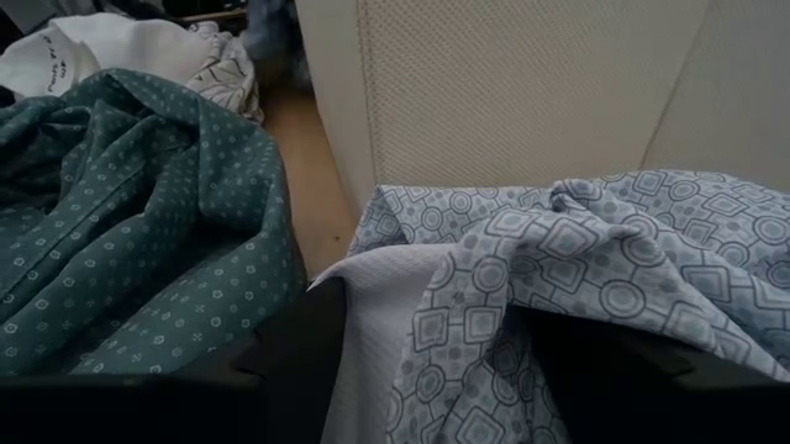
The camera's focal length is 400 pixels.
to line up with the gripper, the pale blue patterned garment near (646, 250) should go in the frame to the left.
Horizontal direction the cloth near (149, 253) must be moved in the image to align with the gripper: right.
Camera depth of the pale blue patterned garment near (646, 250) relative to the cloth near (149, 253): closer.
